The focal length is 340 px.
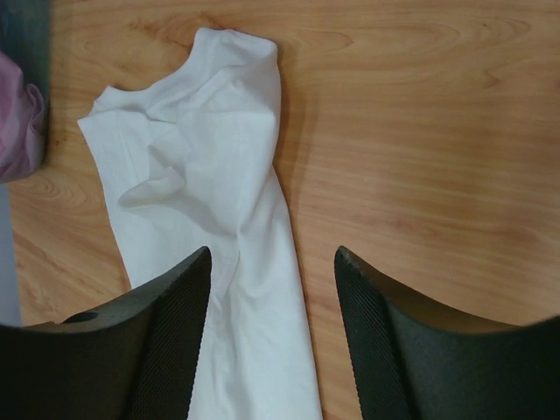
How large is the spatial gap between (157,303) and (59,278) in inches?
20.78

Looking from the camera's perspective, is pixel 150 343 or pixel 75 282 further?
pixel 75 282

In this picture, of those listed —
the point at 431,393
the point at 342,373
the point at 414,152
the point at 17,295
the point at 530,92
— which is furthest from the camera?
the point at 17,295

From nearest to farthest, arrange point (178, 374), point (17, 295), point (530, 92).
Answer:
1. point (178, 374)
2. point (530, 92)
3. point (17, 295)

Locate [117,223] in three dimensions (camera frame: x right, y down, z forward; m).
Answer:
(-0.182, 0.017, 0.387)

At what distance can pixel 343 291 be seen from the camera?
0.13m

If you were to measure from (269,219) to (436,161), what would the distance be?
0.412ft

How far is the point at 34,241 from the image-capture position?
21.17 inches

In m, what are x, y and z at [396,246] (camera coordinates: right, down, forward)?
(0.080, 0.025, 0.224)

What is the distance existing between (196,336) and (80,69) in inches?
15.62

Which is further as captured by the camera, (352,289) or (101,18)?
(101,18)

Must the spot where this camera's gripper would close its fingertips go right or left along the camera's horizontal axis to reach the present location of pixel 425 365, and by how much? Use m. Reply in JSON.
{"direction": "right", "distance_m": 0.028}

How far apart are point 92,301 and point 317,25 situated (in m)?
0.45

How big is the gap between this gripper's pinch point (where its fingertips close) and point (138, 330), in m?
0.09

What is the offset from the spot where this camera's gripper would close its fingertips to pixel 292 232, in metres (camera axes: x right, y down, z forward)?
(0.014, -0.002, 0.118)

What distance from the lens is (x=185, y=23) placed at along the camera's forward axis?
11.50 inches

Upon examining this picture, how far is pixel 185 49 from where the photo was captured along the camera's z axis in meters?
0.30

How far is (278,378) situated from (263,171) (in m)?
0.19

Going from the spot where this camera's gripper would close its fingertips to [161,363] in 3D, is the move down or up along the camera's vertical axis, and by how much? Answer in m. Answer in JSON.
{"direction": "down", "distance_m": 0.018}

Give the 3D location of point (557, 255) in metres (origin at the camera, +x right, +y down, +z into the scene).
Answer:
(0.150, 0.025, 0.178)

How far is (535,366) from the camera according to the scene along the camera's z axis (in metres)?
0.04

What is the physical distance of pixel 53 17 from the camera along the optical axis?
1.315ft

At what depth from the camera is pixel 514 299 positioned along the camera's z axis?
19.2 cm

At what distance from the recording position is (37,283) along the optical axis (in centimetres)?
55.9

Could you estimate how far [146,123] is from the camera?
329 millimetres

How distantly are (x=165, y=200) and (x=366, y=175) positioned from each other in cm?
17.3
